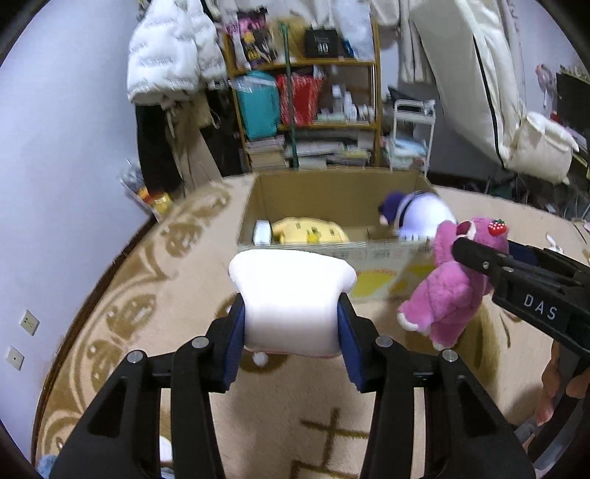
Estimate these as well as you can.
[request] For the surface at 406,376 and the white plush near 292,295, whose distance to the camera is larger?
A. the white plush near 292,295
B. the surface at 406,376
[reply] A
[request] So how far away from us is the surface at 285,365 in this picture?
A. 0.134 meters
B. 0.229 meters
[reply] B
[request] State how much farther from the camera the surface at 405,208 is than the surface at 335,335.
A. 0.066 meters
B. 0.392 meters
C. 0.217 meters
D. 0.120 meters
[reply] D
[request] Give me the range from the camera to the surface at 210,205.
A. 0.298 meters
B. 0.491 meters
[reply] B
